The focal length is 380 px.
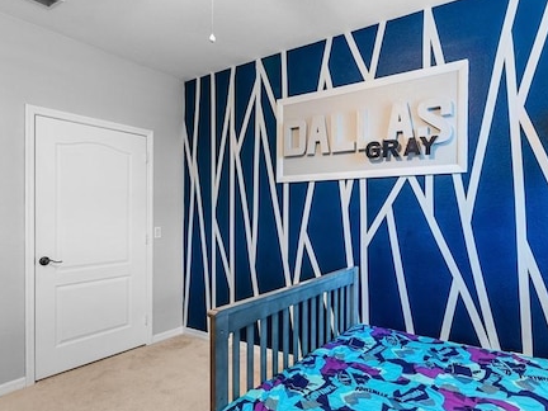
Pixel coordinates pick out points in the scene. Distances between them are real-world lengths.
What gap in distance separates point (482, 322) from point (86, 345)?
2902mm

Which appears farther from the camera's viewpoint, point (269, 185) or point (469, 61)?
point (269, 185)

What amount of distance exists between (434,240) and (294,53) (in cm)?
181

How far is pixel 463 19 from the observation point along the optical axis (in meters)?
2.22

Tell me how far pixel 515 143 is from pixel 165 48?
8.74 feet

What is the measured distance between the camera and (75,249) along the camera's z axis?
3112 millimetres

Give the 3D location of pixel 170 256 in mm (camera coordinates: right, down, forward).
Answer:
(-984, 492, 3819)

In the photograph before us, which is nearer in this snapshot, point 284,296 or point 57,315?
point 284,296

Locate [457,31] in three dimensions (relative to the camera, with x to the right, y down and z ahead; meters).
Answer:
(1.14, -1.09, 2.25)

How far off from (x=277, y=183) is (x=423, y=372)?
5.98 ft

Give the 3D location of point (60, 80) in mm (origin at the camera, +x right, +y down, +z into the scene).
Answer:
(-1603, -951, 3015)

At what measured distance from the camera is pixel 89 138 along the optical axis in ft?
10.4

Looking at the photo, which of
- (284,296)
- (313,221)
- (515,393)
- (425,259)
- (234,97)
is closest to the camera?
(515,393)

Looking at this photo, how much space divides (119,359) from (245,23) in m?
2.80

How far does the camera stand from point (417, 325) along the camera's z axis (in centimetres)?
243

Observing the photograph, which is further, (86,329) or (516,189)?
(86,329)

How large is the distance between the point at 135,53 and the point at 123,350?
2.52m

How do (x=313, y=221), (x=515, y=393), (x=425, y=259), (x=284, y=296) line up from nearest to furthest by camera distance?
1. (x=515, y=393)
2. (x=284, y=296)
3. (x=425, y=259)
4. (x=313, y=221)

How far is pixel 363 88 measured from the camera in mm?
2644

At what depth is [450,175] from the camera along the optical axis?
2275mm

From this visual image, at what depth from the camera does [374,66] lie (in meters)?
2.59

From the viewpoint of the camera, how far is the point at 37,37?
288 cm

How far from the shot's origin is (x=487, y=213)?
7.04ft
